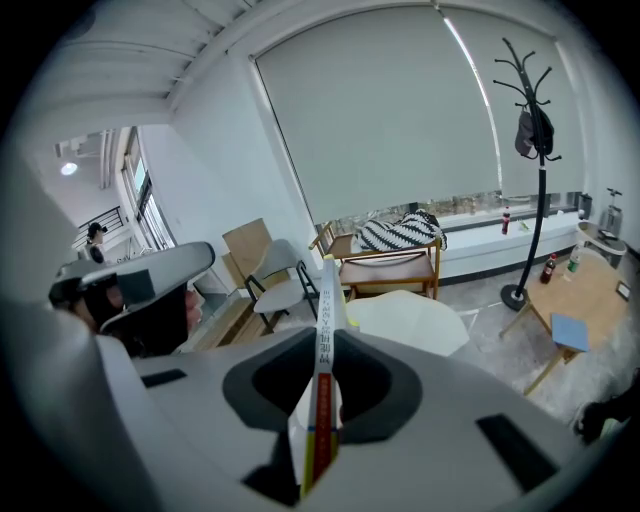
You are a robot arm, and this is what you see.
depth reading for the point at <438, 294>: 44.5 inches.
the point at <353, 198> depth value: 48.2 inches.
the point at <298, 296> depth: 41.7 inches.
